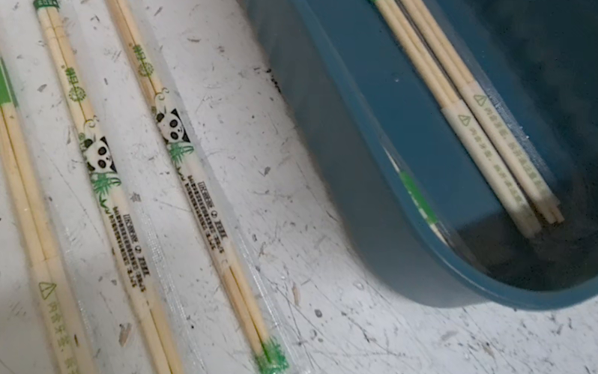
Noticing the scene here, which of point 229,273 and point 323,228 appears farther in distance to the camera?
point 323,228

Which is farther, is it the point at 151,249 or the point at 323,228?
the point at 323,228

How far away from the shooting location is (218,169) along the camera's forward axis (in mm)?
241

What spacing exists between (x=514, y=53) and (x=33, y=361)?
11.39 inches

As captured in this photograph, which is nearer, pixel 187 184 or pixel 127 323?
pixel 127 323

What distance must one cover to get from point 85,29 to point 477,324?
0.235m

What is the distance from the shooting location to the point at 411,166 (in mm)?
274

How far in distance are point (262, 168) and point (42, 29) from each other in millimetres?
131

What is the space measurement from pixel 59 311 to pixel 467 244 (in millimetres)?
192

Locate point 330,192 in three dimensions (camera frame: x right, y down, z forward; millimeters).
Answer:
(13, 2, 255)

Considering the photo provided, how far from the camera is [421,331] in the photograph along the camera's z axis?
0.806 feet

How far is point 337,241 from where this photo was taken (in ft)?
0.812

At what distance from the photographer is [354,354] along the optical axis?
0.231m

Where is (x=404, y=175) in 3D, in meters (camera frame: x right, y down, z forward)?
(0.049, -0.007, 0.260)

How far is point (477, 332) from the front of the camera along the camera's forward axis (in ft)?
0.835

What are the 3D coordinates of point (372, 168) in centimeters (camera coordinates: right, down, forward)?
(2.6, -0.7, 19.8)

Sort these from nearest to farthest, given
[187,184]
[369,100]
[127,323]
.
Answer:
[127,323], [187,184], [369,100]

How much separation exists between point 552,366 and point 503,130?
0.111 metres

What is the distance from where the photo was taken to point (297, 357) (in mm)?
221

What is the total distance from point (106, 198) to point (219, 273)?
0.059 m

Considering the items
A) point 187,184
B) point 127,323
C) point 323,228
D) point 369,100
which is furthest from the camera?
point 369,100

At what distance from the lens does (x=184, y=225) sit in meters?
0.225

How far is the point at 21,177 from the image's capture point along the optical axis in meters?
0.204
